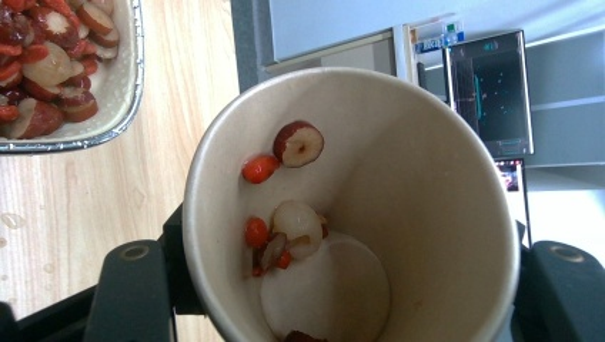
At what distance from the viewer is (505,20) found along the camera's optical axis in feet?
4.389

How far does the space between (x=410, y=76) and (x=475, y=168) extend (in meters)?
1.383

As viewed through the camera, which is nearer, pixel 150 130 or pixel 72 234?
pixel 72 234

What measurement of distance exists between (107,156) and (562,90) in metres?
2.055

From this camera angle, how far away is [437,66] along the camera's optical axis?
1.843m

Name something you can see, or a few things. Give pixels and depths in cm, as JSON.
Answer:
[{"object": "cup", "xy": [400, 214], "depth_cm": 12.0}, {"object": "foil container", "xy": [121, 114], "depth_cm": 16.3}]

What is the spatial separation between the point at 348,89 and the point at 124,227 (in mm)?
279

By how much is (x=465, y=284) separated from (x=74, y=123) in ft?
0.596

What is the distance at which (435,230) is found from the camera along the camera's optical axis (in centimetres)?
9.5

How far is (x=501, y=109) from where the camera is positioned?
152.1 cm

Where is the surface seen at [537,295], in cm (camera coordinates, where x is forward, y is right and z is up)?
(6.1, 4.7, -2.5)

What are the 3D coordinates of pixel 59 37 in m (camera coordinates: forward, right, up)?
(0.135, -0.106, 0.058)

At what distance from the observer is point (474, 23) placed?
1330 mm

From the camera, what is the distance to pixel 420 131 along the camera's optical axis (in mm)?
94

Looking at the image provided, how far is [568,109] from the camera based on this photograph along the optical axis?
5.219 feet

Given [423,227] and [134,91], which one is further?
[134,91]

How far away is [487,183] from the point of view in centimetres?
7.8

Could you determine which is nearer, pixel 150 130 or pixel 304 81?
pixel 304 81
